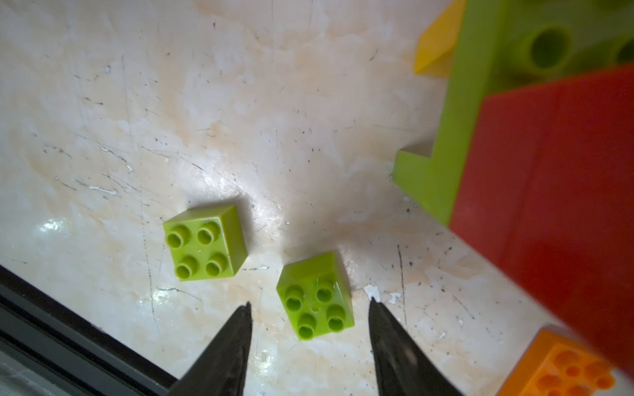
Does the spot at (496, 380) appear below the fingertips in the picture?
Yes.

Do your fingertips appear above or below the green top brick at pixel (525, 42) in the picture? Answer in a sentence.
In the picture, the fingertips are below the green top brick at pixel (525, 42).

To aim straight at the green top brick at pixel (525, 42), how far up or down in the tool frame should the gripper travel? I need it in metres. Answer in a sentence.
In the end effector frame, the vertical misalignment between the approach axis and the green top brick at pixel (525, 42) is 0.093 m up.

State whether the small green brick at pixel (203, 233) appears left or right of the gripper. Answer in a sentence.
The small green brick at pixel (203, 233) lies to the gripper's left.

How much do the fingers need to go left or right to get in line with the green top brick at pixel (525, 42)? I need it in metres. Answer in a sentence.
Seen from the wrist camera, the green top brick at pixel (525, 42) is offset from the fingertips by 0.044 m to the right.

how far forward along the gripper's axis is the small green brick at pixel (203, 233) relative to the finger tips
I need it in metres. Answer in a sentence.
The forward offset of the small green brick at pixel (203, 233) from the gripper's fingertips along the gripper's pointing direction is 0.027 m.

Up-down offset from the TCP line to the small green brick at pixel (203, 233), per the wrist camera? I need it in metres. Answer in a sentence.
The vertical component of the small green brick at pixel (203, 233)'s offset from the gripper axis, in the wrist image, is 0.021 m up.

